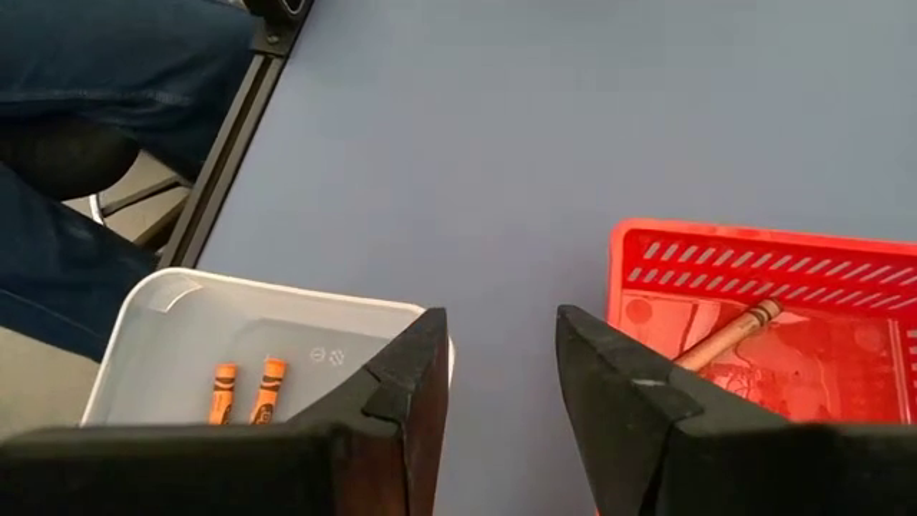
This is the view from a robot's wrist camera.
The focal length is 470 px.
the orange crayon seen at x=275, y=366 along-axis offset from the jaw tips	9.2 centimetres
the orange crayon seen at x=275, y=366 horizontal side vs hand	left
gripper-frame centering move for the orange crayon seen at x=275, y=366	left by 9.6 centimetres; down by 7.1 centimetres
